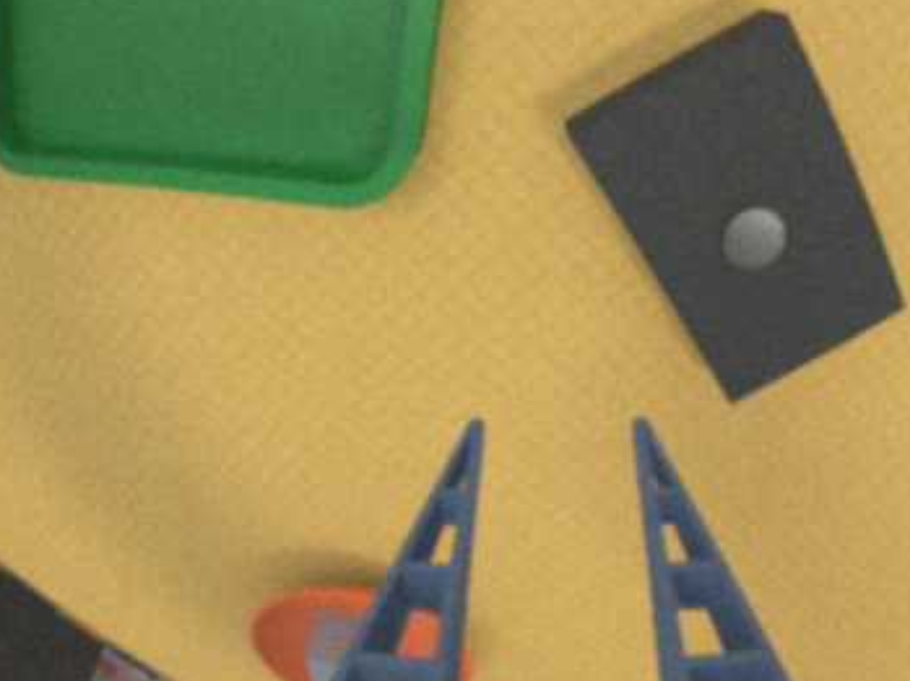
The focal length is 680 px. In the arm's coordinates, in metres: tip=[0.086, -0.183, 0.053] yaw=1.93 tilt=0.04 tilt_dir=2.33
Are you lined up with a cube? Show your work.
Cube: pixel (328, 643)
Going straight down, the gripper lands at: (544, 210)
Gap right in the picture ≈ -0.115 m
Gap up in the picture ≈ -0.214 m
Picture right, in the arm's axes = (cos(yaw), sin(yaw)) = (cos(1.93), sin(1.93)) = (-0.352, 0.936)
Picture up, in the arm's axes = (-sin(yaw), cos(yaw)) = (-0.936, -0.352)
Move = gap right * picture right + gap up * picture up = -0.115 * (-0.352, 0.936) + (-0.214) * (-0.936, -0.352) = (0.241, -0.032) m
Target = tip + move = (0.086, -0.183) + (0.241, -0.032) = (0.327, -0.215) m
Distance to move = sqrt(0.241^2 + (-0.032)^2) = 0.243 m
Lined up (within 0.02 m)? 0.243 >= 0.02, so no
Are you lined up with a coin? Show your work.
Coin: pixel (752, 237)
Going straight down, the gripper lands at: (544, 210)
Gap right in the picture ≈ 0.065 m
Gap up in the picture ≈ 0.000 m
Picture right, in the arm's axes = (cos(yaw), sin(yaw)) = (cos(1.93), sin(1.93)) = (-0.352, 0.936)
Picture up, in the arm's axes = (-sin(yaw), cos(yaw)) = (-0.936, -0.352)
Move = gap right * picture right + gap up * picture up = 0.065 * (-0.352, 0.936) + 0.000 * (-0.936, -0.352) = (-0.023, 0.061) m
Target = tip + move = (0.086, -0.183) + (-0.023, 0.061) = (0.063, -0.122) m
Distance to move = sqrt((-0.023)^2 + 0.061^2) = 0.065 m
Lined up (within 0.02 m)? 0.065 >= 0.02, so no
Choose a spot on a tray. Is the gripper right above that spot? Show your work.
Tray: pixel (211, 22)
Going straight down, the gripper lands at: (544, 210)
Gap right in the picture ≈ -0.109 m
Gap up in the picture ≈ 0.073 m
Picture right, in the arm's axes = (cos(yaw), sin(yaw)) = (cos(1.93), sin(1.93)) = (-0.352, 0.936)
Picture up, in the arm's axes = (-sin(yaw), cos(yaw)) = (-0.936, -0.352)
Move = gap right * picture right + gap up * picture up = -0.109 * (-0.352, 0.936) + 0.073 * (-0.936, -0.352) = (-0.030, -0.128) m
Target = tip + move = (0.086, -0.183) + (-0.030, -0.128) = (0.056, -0.311) m
Distance to move = sqrt((-0.030)^2 + (-0.128)^2) = 0.131 m
Lined up (within 0.02 m)? 0.131 >= 0.02, so no
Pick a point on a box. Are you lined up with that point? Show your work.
Box: pixel (726, 162)
Going straight down, the gripper lands at: (544, 210)
Gap right in the picture ≈ 0.055 m
Gap up in the picture ≈ 0.024 m
Picture right, in the arm's axes = (cos(yaw), sin(yaw)) = (cos(1.93), sin(1.93)) = (-0.352, 0.936)
Picture up, in the arm's axes = (-sin(yaw), cos(yaw)) = (-0.936, -0.352)
Move = gap right * picture right + gap up * picture up = 0.055 * (-0.352, 0.936) + 0.024 * (-0.936, -0.352) = (-0.042, 0.043) m
Target = tip + move = (0.086, -0.183) + (-0.042, 0.043) = (0.044, -0.140) m
Distance to move = sqrt((-0.042)^2 + 0.043^2) = 0.060 m
Lined up (within 0.02 m)? 0.060 >= 0.02, so no
